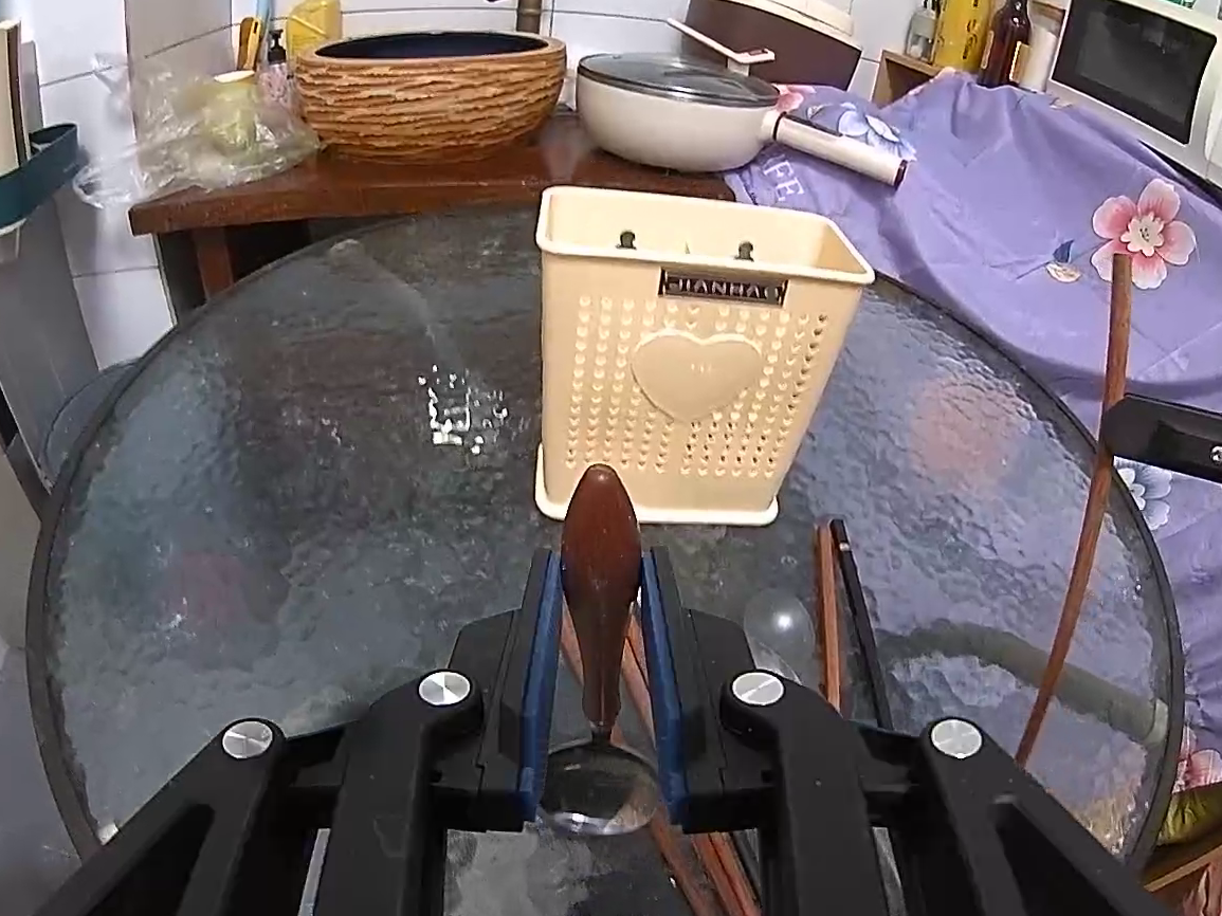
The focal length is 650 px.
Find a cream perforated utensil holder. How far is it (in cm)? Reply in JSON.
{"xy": [692, 376], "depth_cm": 28.3}
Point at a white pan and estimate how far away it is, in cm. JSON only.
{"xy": [669, 106], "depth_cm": 73.2}
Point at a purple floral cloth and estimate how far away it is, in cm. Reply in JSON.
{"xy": [1081, 238], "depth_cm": 69.9}
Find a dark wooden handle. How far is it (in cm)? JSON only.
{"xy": [600, 587], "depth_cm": 11.4}
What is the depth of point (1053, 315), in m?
0.66
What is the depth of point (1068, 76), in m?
0.78
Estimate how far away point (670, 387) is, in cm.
28.8
